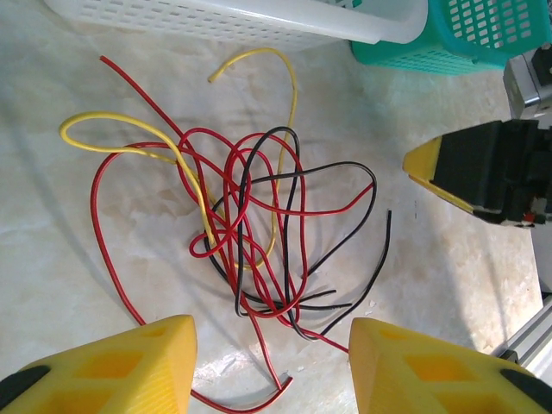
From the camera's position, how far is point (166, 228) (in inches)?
8.95

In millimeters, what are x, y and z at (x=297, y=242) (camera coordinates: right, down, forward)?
(24, 28, 289)

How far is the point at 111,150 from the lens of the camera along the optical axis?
0.673 ft

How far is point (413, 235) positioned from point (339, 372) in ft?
0.569

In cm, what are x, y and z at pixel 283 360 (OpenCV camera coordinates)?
(1.0, 12.0, 27.0)

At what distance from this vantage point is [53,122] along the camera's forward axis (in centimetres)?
19.6

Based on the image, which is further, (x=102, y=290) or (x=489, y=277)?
(x=489, y=277)

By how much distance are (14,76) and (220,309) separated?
0.189m

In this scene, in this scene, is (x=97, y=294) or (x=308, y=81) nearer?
(x=97, y=294)

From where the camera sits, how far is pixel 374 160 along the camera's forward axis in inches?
13.97

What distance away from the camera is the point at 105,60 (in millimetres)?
211

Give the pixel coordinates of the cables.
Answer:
(250,216)

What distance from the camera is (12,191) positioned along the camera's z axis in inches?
7.17

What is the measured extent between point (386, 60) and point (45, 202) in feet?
1.035

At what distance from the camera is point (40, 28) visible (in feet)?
0.643

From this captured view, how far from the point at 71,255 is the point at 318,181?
202 mm

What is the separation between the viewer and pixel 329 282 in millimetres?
304

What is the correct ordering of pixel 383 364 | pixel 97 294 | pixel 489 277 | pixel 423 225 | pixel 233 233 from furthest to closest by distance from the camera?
pixel 489 277 > pixel 423 225 > pixel 233 233 > pixel 97 294 > pixel 383 364
